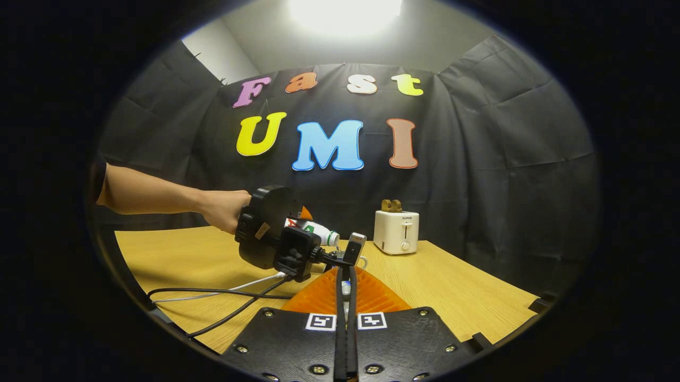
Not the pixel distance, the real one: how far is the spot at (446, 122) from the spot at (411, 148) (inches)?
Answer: Roughly 11.9in.
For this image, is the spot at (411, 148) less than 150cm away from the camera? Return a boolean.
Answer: True
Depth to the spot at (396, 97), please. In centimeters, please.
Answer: Roughly 82.0cm.
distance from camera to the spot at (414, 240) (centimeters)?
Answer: Roughly 52.5cm.
